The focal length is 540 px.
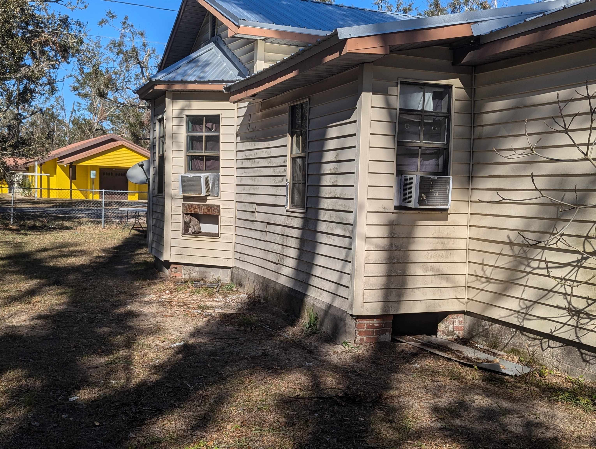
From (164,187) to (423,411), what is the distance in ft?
23.8

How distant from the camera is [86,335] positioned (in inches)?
263

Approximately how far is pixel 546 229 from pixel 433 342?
1846mm

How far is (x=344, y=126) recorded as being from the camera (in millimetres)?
6340

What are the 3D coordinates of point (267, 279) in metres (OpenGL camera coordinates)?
(-0.48, -0.87, -8.52)

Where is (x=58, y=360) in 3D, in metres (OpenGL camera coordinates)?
(-2.51, -1.43, -5.68)

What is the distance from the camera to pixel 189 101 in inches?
396

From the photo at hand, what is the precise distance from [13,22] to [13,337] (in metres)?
15.0

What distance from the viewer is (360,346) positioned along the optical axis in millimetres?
6113

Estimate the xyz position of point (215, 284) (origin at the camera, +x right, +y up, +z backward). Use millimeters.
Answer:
(-1511, -1085, -9898)

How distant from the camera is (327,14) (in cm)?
1053

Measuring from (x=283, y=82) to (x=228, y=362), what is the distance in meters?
3.69

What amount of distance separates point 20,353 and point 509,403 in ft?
16.3

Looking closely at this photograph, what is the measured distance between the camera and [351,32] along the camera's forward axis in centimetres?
536

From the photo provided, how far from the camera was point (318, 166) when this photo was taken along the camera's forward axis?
704 cm

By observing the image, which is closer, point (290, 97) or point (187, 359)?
point (187, 359)

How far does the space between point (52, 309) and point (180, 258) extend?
272 centimetres

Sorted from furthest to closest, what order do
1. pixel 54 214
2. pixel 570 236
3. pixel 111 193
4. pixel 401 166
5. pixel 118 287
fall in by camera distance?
pixel 111 193 > pixel 54 214 > pixel 118 287 > pixel 401 166 > pixel 570 236

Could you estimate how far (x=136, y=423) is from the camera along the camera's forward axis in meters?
4.23

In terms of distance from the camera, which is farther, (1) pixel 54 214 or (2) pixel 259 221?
(1) pixel 54 214

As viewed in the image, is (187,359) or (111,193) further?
(111,193)

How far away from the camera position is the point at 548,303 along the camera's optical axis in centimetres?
527

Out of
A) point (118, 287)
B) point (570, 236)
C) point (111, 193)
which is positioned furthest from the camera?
point (111, 193)
